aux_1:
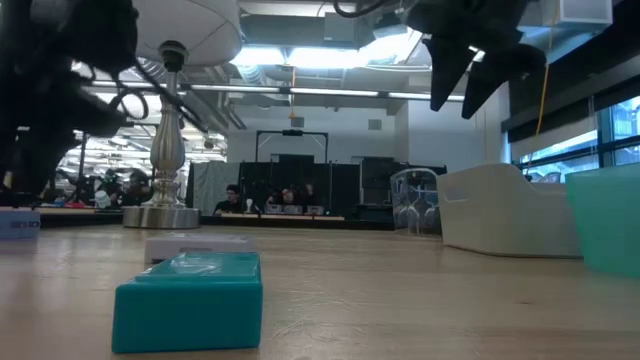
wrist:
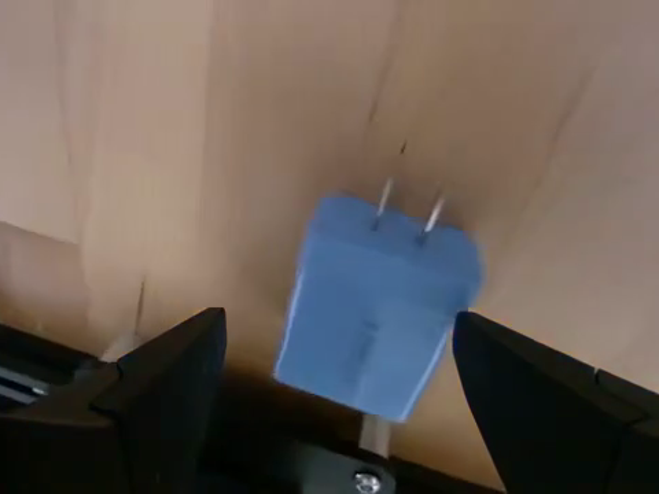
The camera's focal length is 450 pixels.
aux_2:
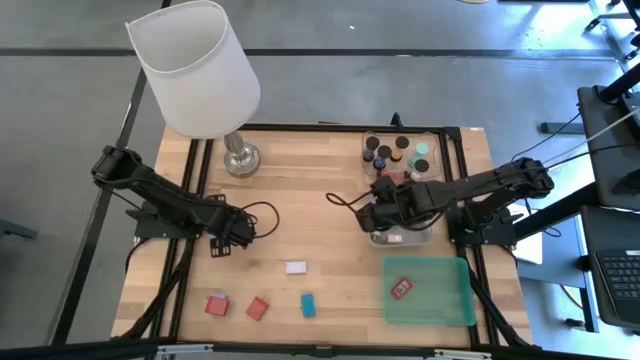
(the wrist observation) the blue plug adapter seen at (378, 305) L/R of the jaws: right
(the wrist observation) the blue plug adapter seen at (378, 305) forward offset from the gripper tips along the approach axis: 0.5cm
